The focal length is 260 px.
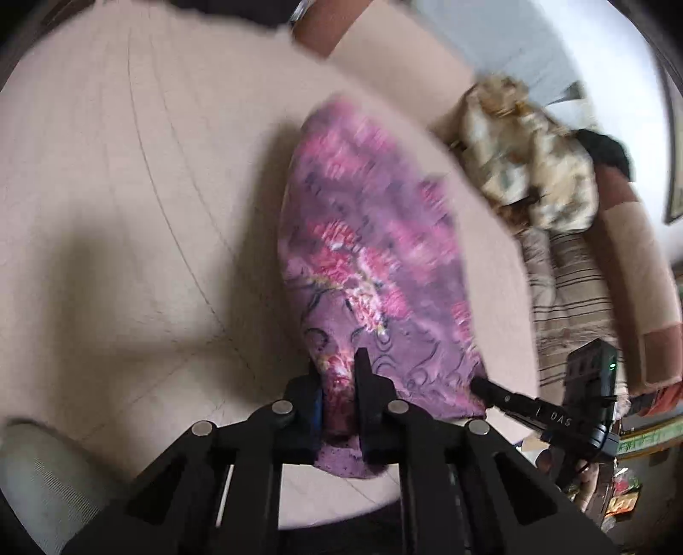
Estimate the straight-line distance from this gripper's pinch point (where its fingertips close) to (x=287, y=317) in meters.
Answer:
0.072

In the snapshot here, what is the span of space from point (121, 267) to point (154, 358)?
0.206 feet

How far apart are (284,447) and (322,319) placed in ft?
0.190

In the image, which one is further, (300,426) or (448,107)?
(448,107)

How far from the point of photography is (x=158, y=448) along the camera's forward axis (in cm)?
10.9

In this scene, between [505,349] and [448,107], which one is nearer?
[505,349]

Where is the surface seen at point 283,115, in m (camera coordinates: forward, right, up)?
(0.253, -0.066, 0.198)

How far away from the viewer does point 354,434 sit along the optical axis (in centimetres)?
8.7

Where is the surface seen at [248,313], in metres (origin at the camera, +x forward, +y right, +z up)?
(0.174, -0.063, -0.018)

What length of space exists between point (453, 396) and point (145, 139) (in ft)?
1.161

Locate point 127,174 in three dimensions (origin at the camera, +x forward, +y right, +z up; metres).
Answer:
(0.139, -0.163, 0.085)

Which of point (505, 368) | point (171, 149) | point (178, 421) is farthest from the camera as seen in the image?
point (505, 368)

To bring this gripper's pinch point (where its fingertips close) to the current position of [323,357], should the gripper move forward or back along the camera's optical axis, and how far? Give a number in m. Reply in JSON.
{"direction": "back", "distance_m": 0.029}

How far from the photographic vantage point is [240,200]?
0.635 ft

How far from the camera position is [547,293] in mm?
566

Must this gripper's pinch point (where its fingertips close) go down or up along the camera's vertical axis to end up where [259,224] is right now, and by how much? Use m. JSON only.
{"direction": "up", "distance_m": 0.083}

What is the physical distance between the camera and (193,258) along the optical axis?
0.160m

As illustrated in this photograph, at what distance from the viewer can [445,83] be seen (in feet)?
1.434

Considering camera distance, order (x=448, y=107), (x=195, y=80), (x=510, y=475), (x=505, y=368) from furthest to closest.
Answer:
(x=448, y=107)
(x=505, y=368)
(x=195, y=80)
(x=510, y=475)

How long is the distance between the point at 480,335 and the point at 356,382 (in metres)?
0.328

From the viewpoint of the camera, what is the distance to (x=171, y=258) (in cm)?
15.0

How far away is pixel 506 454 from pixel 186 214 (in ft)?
0.713

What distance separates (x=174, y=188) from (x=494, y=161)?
0.615m

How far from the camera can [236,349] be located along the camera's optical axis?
16.1 centimetres

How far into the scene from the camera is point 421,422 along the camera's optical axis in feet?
0.228

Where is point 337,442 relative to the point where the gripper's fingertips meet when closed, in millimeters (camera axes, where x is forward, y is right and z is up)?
(-40, -1, -26)

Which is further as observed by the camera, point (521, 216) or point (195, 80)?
point (521, 216)
